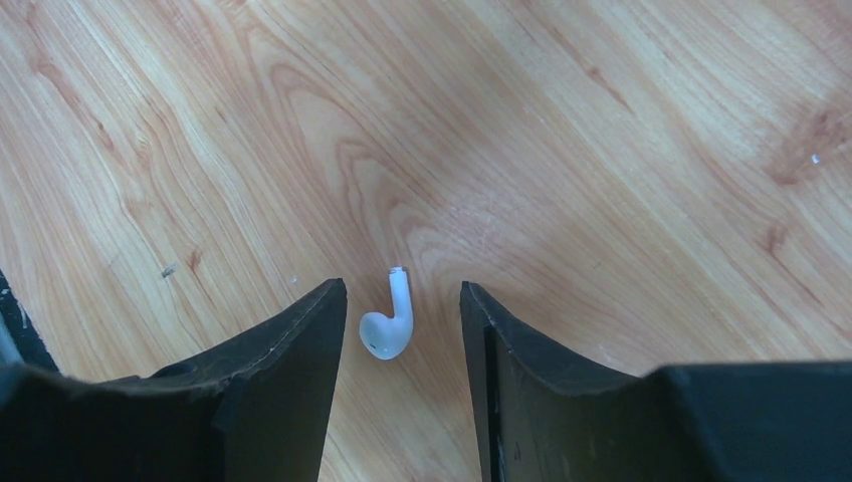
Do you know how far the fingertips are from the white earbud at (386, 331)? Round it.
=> 0.02m.
